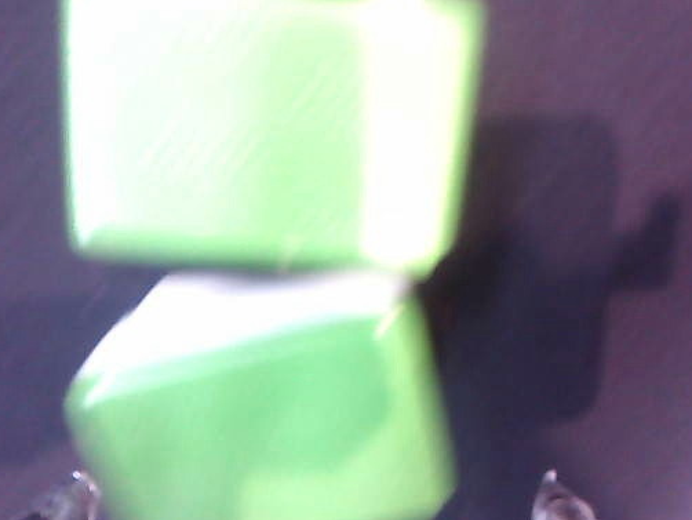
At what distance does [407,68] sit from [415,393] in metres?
0.042

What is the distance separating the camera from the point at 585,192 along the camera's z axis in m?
0.122

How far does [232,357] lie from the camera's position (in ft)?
0.262

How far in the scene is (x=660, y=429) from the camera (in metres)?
0.141

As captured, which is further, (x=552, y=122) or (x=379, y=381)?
(x=552, y=122)

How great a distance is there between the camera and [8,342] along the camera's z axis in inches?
4.87

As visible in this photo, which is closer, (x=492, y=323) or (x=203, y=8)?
(x=203, y=8)

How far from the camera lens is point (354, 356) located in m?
0.081

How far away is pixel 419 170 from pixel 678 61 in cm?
7.3

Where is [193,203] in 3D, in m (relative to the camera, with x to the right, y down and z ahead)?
(-0.018, -0.007, 0.074)

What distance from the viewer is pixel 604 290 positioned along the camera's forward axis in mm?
129

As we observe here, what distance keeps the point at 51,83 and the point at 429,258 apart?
0.075 metres

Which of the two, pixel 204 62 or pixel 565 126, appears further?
pixel 565 126

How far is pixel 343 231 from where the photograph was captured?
75 mm

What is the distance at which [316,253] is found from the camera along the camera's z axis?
0.076 meters

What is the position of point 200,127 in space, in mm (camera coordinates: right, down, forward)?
(-16, -15, 71)

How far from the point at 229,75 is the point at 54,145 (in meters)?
0.058

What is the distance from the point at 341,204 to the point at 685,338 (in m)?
0.098

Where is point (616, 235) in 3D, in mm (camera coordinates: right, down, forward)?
(55, -5, 126)

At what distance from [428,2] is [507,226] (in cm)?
4.5

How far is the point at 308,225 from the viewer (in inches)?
2.95
